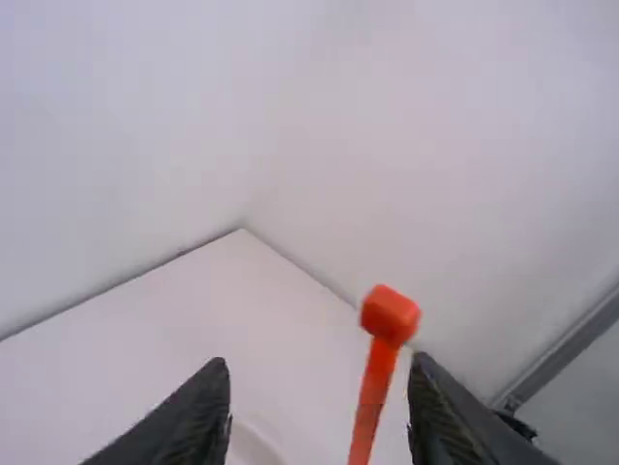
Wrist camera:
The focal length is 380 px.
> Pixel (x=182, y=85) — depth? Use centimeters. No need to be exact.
51 centimeters
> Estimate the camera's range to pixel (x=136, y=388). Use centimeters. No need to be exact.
50 centimeters
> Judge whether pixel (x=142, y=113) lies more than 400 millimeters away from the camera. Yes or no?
yes
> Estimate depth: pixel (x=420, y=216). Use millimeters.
872 millimeters
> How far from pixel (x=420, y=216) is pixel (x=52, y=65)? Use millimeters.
727 millimeters
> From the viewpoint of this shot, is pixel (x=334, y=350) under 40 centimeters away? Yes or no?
no
